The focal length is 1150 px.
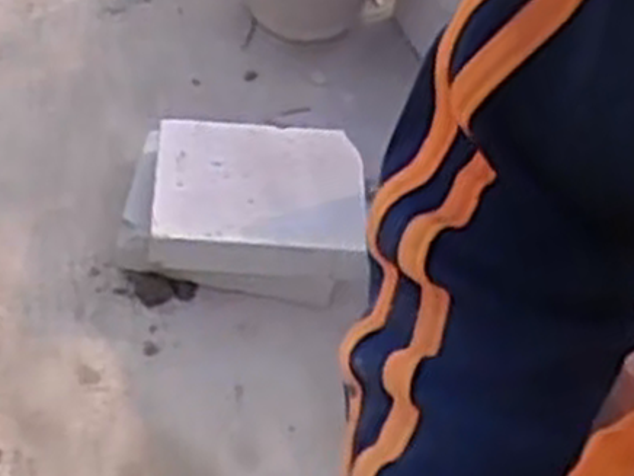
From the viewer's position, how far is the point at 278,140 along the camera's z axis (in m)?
1.68

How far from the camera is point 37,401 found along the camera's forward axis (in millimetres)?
1559

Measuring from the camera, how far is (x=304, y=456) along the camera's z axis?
1.54 metres

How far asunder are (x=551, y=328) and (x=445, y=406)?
0.143ft

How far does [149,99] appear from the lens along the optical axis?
189.7 cm

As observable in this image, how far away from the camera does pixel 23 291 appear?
1.68m

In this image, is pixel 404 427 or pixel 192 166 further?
pixel 192 166

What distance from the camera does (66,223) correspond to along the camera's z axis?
1.73 m

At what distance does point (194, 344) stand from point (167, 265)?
0.12 metres

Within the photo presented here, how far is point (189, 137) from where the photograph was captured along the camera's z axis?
163.1 centimetres

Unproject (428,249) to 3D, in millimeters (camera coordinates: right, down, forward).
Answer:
(36, 3, 396)

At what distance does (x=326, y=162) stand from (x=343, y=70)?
1.144 ft

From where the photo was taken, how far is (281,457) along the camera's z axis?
154.0cm

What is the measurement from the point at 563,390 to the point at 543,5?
134 mm

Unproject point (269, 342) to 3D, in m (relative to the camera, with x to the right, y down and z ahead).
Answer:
(-0.069, 0.147, 1.656)

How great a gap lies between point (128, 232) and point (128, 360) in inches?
7.14

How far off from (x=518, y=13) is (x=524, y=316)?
10.2 centimetres

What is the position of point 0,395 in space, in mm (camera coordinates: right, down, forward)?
(-432, 217, 1555)

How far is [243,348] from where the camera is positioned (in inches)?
65.08
